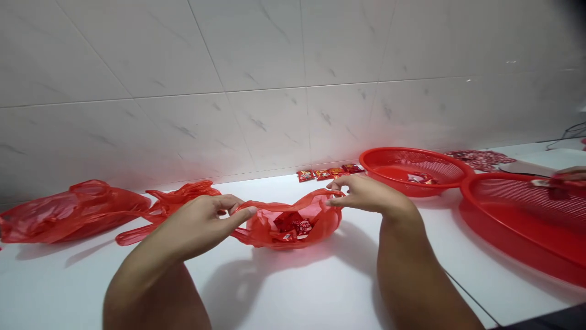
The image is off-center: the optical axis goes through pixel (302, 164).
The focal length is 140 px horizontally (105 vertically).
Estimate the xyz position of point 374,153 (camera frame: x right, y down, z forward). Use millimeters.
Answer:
(297, -62, 597)

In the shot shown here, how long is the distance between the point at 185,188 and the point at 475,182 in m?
0.96

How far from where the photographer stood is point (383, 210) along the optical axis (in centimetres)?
21.0

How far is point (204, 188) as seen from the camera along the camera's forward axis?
1.823 feet

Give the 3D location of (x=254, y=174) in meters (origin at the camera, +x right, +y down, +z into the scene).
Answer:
(-0.228, 0.061, 0.689)

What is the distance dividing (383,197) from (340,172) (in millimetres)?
455

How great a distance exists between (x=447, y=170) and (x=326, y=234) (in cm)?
69.2

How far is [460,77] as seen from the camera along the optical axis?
1.793 ft

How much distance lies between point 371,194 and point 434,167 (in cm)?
68.6

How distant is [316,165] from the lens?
0.71 m

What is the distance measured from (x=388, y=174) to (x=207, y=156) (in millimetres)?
763

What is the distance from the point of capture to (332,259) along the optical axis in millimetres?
343

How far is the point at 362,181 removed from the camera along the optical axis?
0.790 ft

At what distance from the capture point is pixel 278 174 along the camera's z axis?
70.2 centimetres

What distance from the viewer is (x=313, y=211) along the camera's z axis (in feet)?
1.46

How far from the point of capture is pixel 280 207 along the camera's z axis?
30.3 cm

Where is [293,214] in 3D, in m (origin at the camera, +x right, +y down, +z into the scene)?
(-0.027, 0.196, 0.434)
